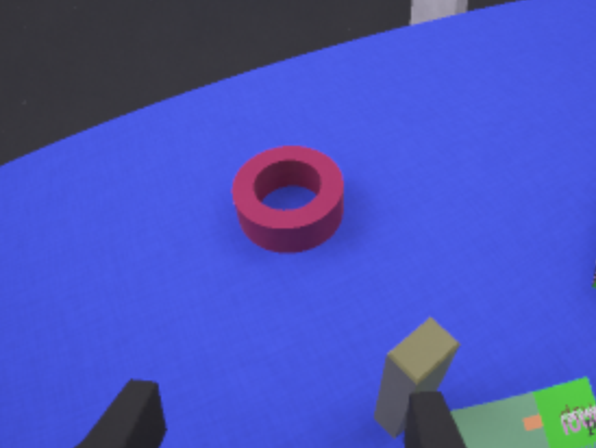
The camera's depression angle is 52°.
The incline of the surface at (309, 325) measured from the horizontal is 0°.
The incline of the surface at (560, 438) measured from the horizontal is 0°.
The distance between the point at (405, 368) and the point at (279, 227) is 10.5 cm.
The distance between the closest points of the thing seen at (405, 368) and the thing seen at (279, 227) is 7.9 cm.
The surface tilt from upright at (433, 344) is 89°.
